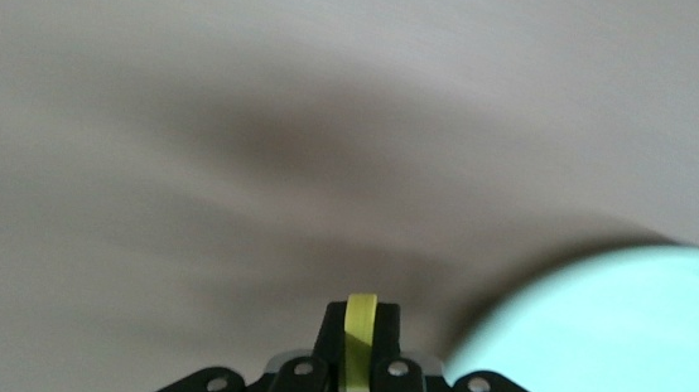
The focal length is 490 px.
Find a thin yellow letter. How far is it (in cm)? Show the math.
Position in the image: (358, 338)
Edge pixels: (352, 391), (362, 294)
Span in pixels = sqrt((362 - 352)^2 + (391 - 294)^2) = 98 px
True span ≈ 2.7 cm
Depth = focal length * true span / span in pixels = 490 * 2.7 / 98 = 13.5 cm
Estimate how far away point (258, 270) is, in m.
0.20
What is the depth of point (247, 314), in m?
0.21
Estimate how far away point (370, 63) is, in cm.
19.3
